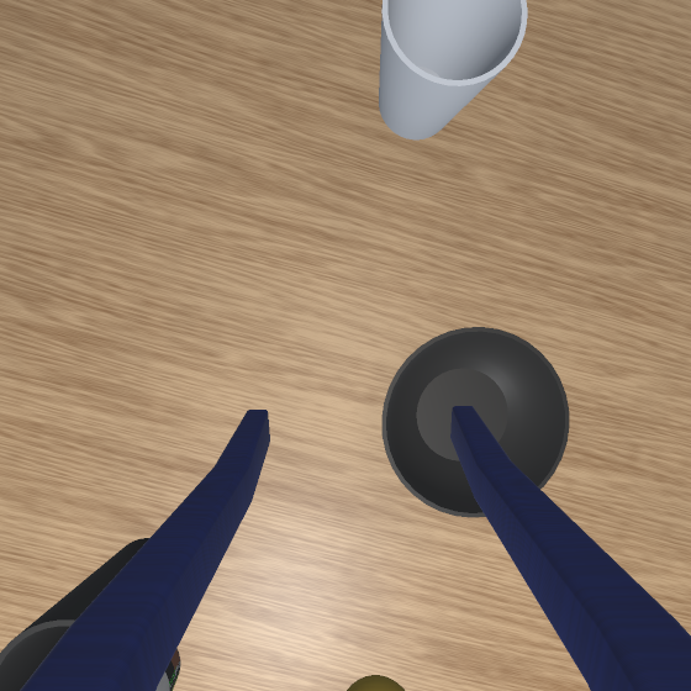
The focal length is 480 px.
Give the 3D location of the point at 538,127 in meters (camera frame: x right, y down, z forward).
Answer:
(0.141, -0.159, 0.349)

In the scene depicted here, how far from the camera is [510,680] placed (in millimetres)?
359

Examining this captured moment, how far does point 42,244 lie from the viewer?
329 mm

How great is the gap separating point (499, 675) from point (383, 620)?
0.326ft

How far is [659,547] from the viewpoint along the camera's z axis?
0.364 m

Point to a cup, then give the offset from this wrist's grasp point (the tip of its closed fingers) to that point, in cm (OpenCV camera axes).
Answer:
(444, 53), offset (6.3, -21.6, 19.2)

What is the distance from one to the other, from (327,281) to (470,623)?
0.275m

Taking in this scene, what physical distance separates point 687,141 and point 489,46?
188 mm

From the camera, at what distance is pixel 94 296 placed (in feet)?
1.088

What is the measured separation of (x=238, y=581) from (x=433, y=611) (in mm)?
145

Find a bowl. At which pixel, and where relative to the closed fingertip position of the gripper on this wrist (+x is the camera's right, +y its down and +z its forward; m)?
(497, 394), offset (0.107, 0.014, 0.221)

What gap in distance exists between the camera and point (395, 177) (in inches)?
13.50

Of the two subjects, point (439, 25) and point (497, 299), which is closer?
point (439, 25)

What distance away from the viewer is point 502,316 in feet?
1.151

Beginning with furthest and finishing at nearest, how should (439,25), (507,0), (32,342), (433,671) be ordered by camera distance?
(433,671) → (32,342) → (439,25) → (507,0)

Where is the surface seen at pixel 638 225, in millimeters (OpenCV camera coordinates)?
(219, -90, 355)

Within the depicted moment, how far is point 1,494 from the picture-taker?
1.088 ft

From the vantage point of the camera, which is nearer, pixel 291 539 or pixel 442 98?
pixel 442 98

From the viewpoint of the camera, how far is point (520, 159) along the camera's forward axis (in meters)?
0.348
